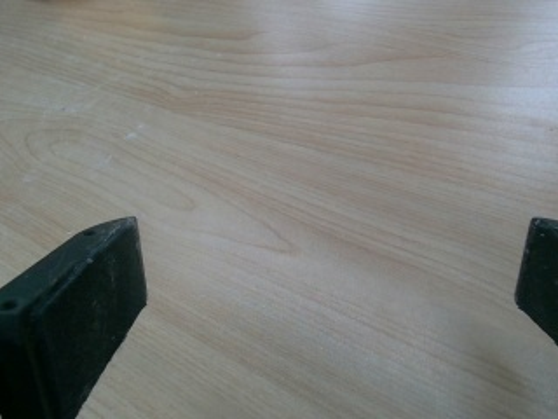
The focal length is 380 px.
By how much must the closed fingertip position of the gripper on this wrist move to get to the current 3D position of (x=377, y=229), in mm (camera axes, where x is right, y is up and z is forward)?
(21, -1, 25)

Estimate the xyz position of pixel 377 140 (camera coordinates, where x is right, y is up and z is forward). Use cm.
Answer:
(4.3, 3.0, 16.4)

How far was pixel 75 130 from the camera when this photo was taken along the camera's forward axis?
212 mm

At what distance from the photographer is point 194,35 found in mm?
256

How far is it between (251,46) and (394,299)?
0.179 metres

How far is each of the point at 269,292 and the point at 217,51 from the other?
0.169m

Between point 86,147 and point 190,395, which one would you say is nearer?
point 190,395

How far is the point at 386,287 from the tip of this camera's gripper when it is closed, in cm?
3.0

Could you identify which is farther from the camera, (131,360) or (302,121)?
(302,121)

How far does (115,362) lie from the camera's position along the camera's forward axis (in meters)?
0.125

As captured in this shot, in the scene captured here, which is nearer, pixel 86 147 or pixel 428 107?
pixel 428 107

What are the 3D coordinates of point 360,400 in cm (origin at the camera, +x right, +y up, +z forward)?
(2.3, -5.3, 10.4)

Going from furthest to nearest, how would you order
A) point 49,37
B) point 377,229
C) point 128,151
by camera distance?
point 49,37 > point 128,151 > point 377,229

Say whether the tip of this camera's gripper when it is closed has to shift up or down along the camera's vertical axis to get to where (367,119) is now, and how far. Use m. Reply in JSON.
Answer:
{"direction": "up", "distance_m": 0.048}

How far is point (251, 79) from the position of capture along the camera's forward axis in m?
0.211

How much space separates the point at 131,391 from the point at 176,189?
0.082 meters

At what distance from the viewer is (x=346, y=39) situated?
0.718 ft

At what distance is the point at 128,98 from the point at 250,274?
14.4 cm

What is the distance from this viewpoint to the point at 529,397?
96mm

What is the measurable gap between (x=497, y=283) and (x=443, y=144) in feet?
0.212

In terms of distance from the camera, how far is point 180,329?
128 millimetres

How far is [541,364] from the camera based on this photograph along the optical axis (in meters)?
0.100

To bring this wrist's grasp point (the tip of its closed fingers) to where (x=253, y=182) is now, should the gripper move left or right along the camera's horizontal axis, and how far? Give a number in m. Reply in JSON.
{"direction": "left", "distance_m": 0.025}

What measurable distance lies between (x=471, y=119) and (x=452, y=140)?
0.053ft

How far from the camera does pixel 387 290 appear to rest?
4.80 inches

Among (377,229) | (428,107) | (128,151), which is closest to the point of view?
(377,229)

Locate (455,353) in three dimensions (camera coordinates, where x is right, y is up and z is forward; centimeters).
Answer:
(5.1, -4.2, 10.6)
